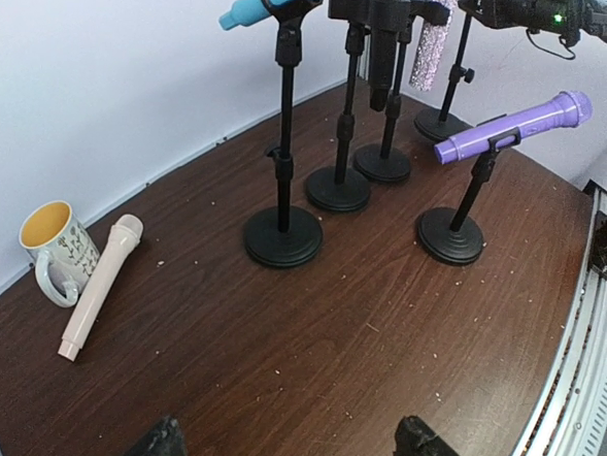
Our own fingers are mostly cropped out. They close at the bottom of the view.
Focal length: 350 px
Projected onto the approach axis, the distance from the fingertips to the mug located at (x=65, y=249) comes to 29.3 centimeters.
To center on the mug located at (x=65, y=249), the arm must translate left.
